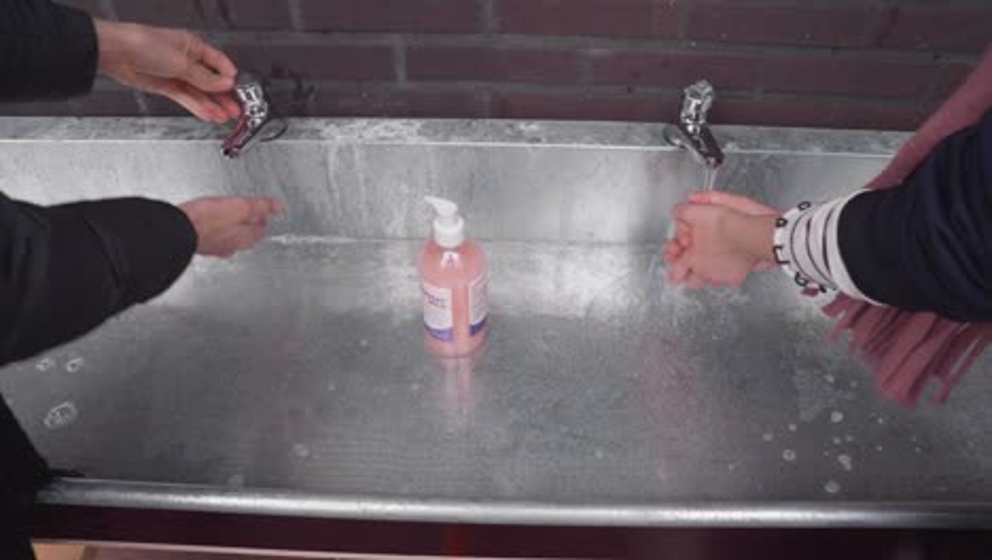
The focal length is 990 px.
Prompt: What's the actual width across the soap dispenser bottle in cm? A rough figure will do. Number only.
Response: 7

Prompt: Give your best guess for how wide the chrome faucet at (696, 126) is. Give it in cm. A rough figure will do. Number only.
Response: 5

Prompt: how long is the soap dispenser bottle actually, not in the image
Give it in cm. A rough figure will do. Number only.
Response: 18

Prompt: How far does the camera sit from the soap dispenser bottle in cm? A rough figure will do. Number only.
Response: 111

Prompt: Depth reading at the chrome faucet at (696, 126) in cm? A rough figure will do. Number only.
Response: 122

